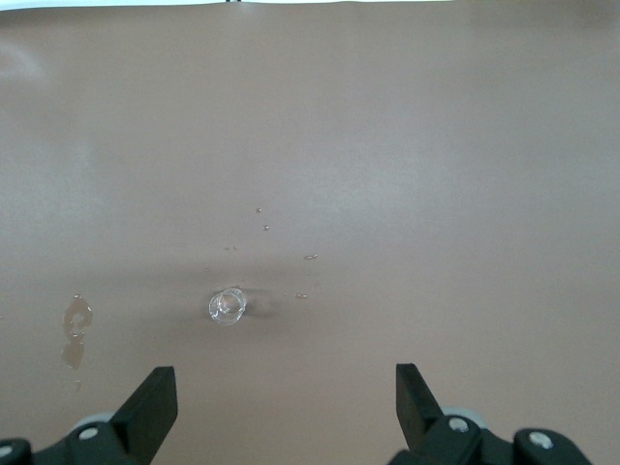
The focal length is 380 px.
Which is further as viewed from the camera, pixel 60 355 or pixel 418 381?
pixel 60 355

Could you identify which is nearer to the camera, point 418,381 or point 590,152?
point 418,381

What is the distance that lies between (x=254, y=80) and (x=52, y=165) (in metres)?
0.36

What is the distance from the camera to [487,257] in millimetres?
632

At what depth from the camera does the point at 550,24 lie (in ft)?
2.04

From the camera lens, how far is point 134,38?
2.002 ft

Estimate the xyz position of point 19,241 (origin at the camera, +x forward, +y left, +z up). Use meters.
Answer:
(0.618, 0.487, -0.013)

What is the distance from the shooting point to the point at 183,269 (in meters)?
0.62

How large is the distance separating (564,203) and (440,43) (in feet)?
1.12

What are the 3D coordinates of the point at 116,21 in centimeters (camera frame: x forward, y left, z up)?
(60.9, 32.1, 34.8)

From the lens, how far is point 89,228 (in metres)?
0.62

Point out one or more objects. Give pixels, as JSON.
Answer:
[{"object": "glass", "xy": [228, 305]}]

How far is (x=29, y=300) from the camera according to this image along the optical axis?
2.039ft

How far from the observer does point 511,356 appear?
2.097 ft

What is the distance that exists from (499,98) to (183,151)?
53.4 centimetres

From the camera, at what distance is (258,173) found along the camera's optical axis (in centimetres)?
62.1

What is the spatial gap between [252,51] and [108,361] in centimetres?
57.1
